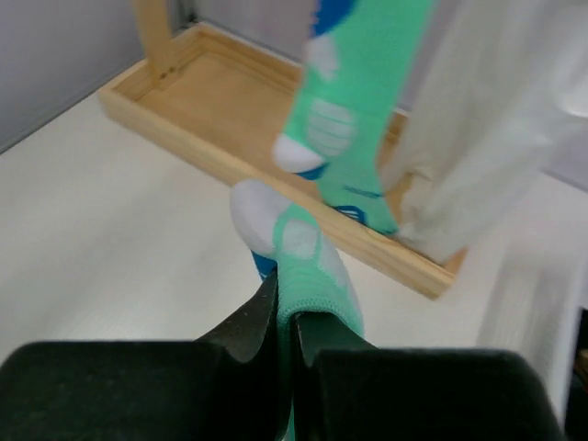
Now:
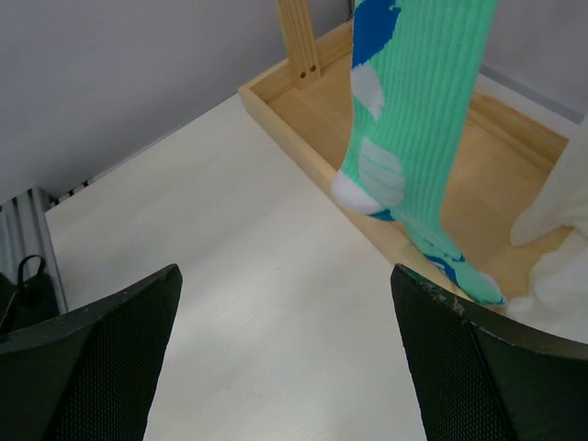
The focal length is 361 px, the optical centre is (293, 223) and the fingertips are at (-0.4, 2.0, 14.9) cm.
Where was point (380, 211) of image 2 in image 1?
[319, 166]
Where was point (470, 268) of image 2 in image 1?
[384, 203]
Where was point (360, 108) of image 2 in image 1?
[310, 74]
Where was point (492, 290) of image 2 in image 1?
[392, 221]
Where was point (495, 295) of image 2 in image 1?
[394, 224]
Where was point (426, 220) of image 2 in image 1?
[362, 163]
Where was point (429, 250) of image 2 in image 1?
[344, 198]
